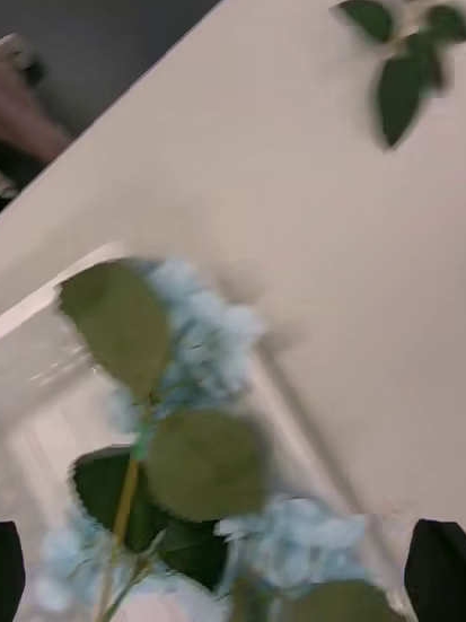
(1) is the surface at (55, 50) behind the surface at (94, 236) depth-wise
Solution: Yes.
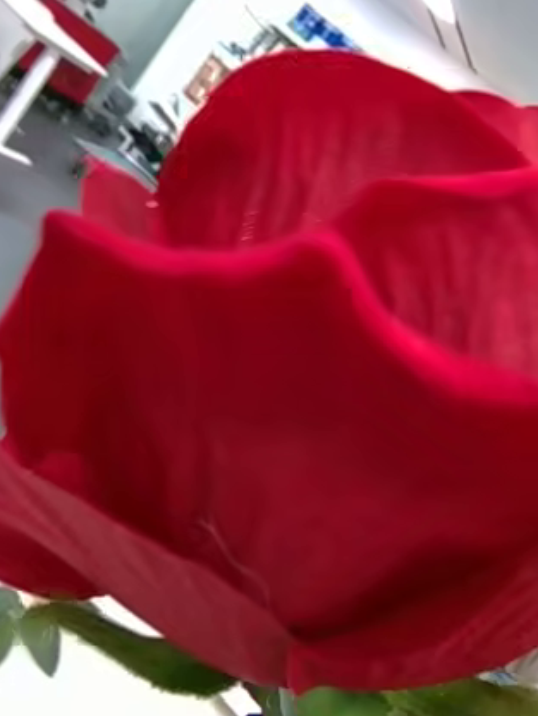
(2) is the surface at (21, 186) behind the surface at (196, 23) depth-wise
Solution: No.
